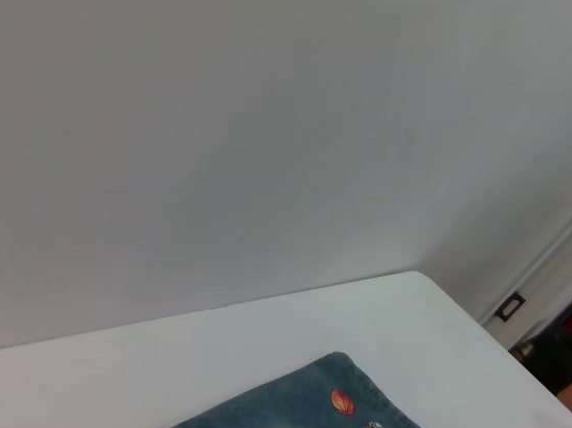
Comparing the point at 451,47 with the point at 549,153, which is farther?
the point at 549,153

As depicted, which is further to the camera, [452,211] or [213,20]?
[452,211]

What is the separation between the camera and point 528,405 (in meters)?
0.78

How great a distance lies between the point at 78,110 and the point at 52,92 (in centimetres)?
2.1

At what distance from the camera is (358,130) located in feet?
1.75

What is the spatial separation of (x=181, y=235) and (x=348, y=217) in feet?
0.71

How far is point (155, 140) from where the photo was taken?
39.9cm

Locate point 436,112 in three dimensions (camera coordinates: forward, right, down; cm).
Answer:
(59.8, 14.2, -9.6)

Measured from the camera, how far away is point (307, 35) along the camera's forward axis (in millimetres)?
415

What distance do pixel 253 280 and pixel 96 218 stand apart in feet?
0.77

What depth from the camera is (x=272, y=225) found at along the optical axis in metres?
0.57

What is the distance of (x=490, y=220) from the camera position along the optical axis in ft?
3.13

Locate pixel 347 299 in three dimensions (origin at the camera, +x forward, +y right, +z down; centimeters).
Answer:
(76.4, 7.6, 10.5)

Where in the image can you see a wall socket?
(510, 306)

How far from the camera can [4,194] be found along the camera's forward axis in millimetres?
360

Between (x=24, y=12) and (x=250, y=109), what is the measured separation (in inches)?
6.69

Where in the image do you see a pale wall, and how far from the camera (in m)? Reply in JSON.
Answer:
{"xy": [274, 135], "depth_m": 0.469}

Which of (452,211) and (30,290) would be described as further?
(452,211)

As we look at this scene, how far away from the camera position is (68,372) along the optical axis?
1.536 ft
